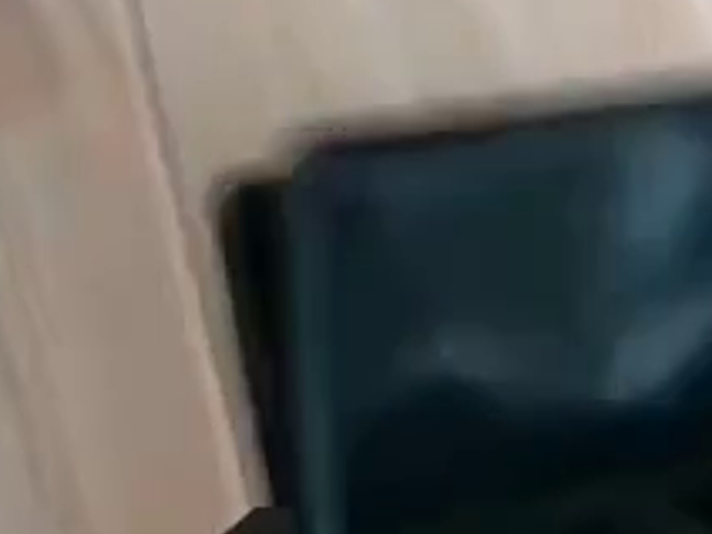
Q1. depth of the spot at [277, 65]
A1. Maybe 26.4 cm.

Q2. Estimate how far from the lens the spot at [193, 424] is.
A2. Around 38.3 cm.

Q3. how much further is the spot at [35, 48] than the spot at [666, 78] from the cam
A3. by 11.1 cm

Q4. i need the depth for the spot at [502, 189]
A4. 22.2 cm.

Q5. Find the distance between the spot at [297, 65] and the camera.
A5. Estimated at 26.6 cm.

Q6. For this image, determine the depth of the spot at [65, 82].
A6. Its depth is about 40.2 cm.

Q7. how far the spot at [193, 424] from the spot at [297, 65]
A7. Approximately 16.2 cm.

